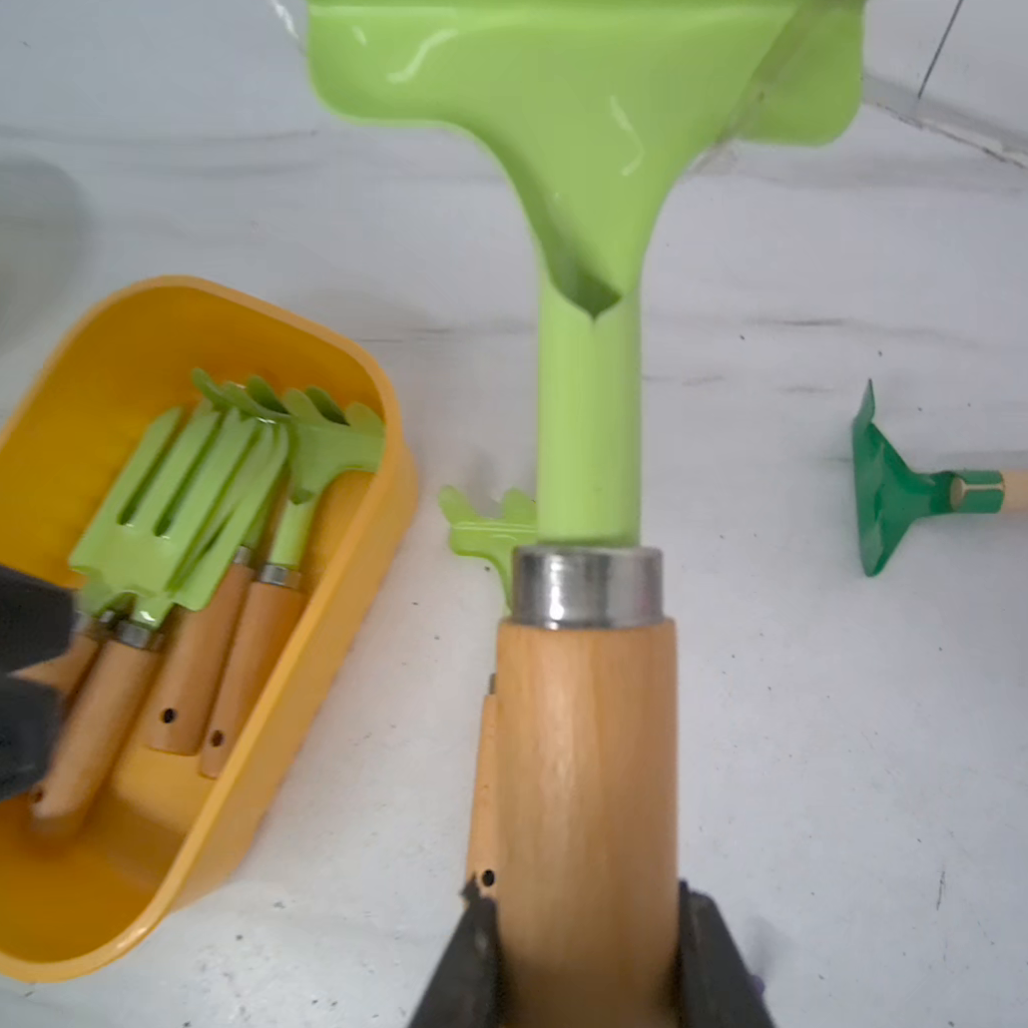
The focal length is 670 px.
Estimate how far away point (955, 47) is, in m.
0.361
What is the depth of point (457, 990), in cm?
7.4
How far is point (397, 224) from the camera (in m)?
0.369
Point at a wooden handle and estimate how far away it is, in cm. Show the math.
Location: (588, 687)
Edges: (498, 887), (677, 885)
Size in pixels = √((677 − 498)² + (887 − 885)²) = 179 px
Actual size ≈ 2.1 cm
Distance = focal length × actual size / size in pixels = 670 × 2.1 / 179 = 7.9 cm
